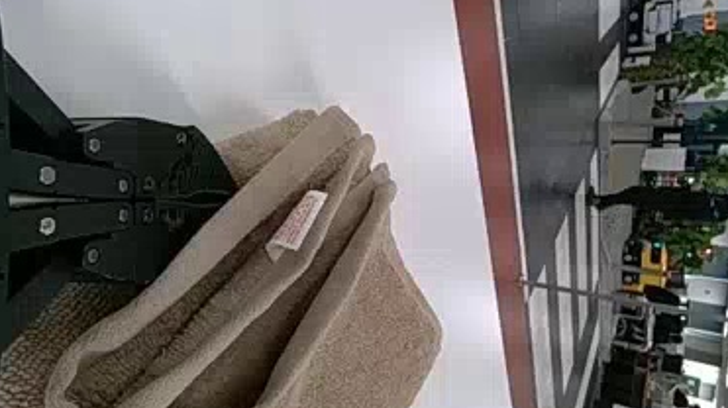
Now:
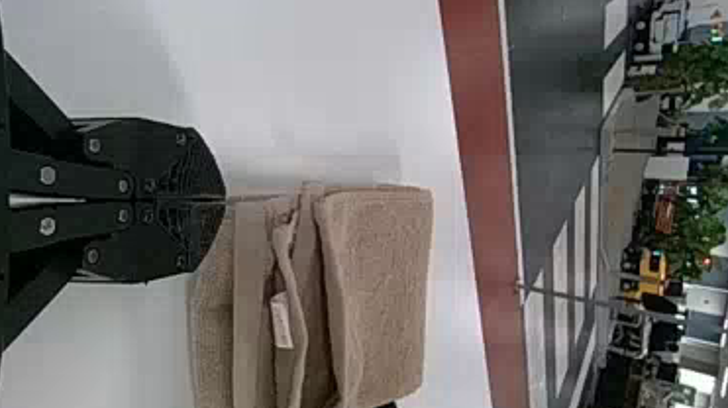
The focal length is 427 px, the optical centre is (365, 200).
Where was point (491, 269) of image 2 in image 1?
[495, 266]
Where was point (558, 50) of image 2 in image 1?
[554, 41]
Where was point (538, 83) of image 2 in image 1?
[536, 75]
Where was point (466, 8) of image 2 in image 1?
out of view
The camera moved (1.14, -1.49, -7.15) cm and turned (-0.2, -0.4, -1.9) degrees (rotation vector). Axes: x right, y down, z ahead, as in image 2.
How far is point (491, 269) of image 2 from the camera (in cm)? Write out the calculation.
Same point in image 1: (495, 266)
Lens distortion: small
Corrected for the turn = (495, 266) rotated by (0.2, 0.4, 1.9) degrees = (496, 269)
Shift in x = 496 - 491 = 5 px, too small to triangulate
Estimated depth: about 300.2 cm
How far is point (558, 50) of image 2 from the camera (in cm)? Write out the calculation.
Same point in image 1: (554, 41)
Lens distortion: small
Corrected for the turn = (554, 41) rotated by (0.2, 0.4, 1.9) degrees = (563, 45)
Shift in x = 563 - 558 = 5 px, too small to triangulate
Estimated depth: about 390.4 cm
